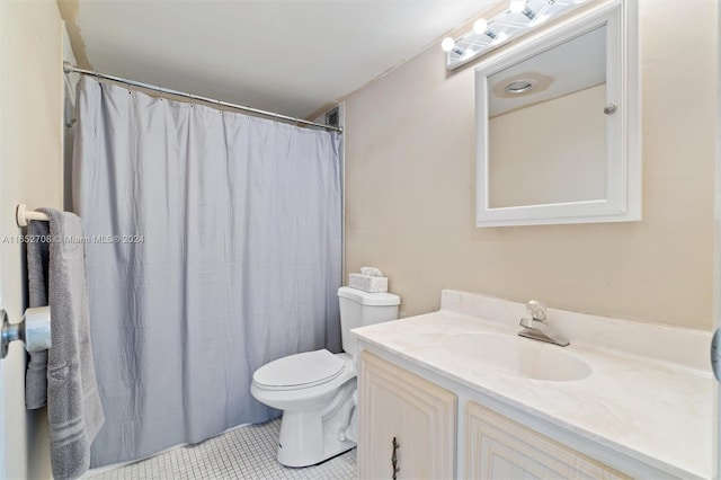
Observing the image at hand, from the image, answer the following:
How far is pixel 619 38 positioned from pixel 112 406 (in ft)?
8.31

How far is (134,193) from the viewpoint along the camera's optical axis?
5.33ft

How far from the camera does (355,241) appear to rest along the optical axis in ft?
7.02

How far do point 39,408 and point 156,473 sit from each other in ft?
2.99

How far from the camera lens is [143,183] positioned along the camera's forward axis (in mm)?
1636

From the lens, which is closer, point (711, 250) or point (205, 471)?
point (711, 250)

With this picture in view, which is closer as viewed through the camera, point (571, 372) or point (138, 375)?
point (571, 372)

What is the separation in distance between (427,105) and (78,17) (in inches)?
63.5

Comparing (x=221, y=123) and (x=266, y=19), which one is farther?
(x=221, y=123)

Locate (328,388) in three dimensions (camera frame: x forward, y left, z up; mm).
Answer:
(1554, 158, -730)

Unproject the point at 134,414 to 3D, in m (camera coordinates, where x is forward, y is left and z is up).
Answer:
(1.61, 1.15, -0.89)

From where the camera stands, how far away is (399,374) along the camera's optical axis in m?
0.98

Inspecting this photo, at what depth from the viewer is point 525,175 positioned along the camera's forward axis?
1.20 m

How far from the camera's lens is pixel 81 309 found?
1.12 m

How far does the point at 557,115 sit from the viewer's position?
1116 millimetres

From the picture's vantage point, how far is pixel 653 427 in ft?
1.94

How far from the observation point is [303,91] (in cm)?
211

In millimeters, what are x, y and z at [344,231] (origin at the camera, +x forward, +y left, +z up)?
(2254, 117, 60)

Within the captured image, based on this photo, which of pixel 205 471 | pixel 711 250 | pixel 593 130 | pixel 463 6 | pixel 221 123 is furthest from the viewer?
pixel 221 123

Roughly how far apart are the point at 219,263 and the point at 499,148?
5.17 ft

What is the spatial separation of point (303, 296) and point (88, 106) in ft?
4.93

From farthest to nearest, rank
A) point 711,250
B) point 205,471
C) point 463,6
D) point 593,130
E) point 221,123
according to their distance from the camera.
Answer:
1. point 221,123
2. point 205,471
3. point 463,6
4. point 593,130
5. point 711,250

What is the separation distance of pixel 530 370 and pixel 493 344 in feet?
0.44
